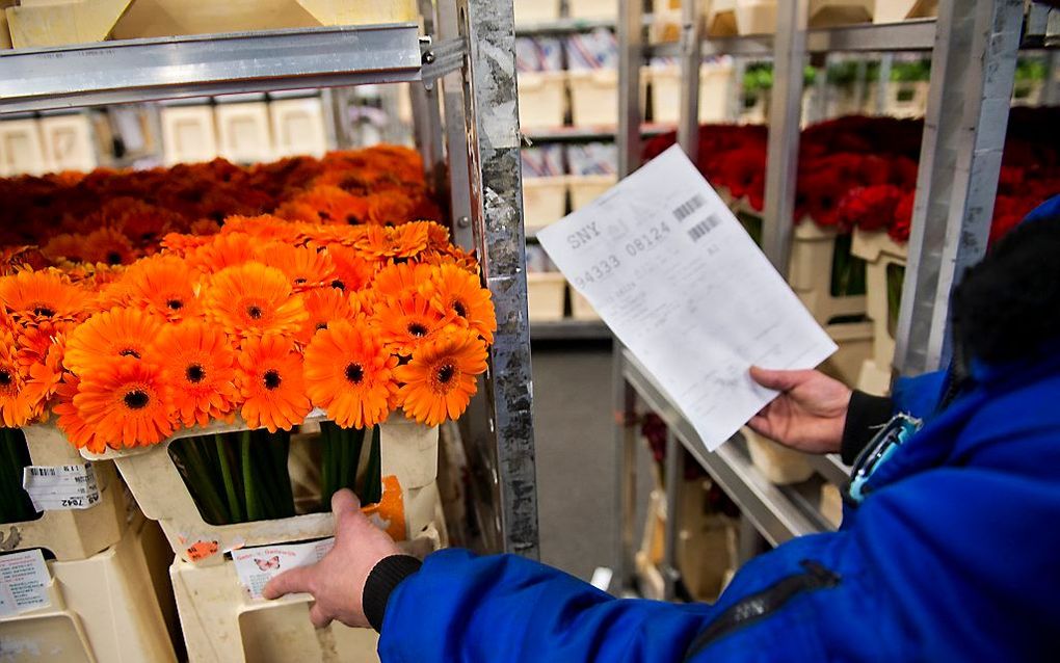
Question: Camera-to-black sleeve cuff near (385, 585) range?
Answer: Estimated at 92.3cm.

Question: Work out whether the spot at (1030, 382) or the spot at (111, 380) is the more distant one.
Answer: That's the spot at (111, 380).

Question: What's the depth of the spot at (337, 326) in this frame?
Answer: 91.8cm or so.

Question: What depth does the camera see the spot at (926, 496) at?
Answer: It's 70.3cm away.

Question: how far is it the spot at (1030, 382) to the black sleeve cuff near (385, 585)
Answer: I'd say 60.1cm.

